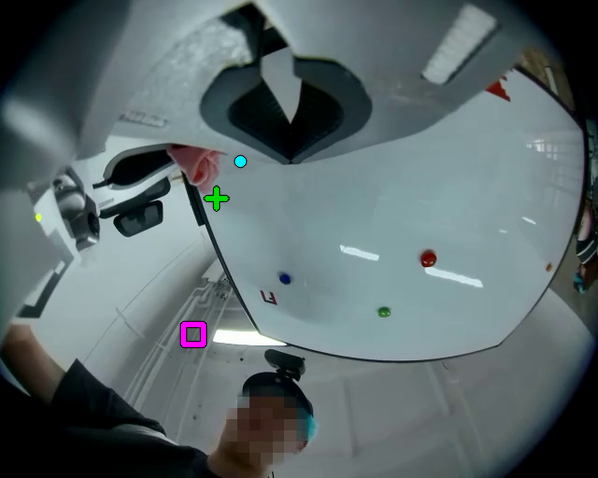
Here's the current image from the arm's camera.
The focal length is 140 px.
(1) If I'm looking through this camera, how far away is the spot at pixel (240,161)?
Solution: 9.8 in.
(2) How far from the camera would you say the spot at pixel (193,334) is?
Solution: 74.0 in.
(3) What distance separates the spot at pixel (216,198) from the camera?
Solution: 12.2 in.
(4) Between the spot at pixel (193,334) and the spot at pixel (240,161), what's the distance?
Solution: 119.1 in.
